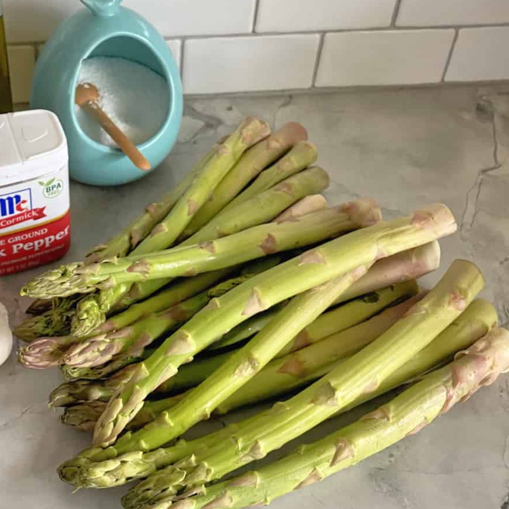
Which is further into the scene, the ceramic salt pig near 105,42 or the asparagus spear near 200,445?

the ceramic salt pig

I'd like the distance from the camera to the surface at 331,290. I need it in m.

approximately 0.547 metres

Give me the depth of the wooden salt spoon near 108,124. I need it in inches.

approximately 24.8 inches

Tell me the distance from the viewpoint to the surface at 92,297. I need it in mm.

approximately 548 millimetres

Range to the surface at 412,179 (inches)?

approximately 26.4 inches

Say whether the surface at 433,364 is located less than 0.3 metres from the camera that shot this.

no

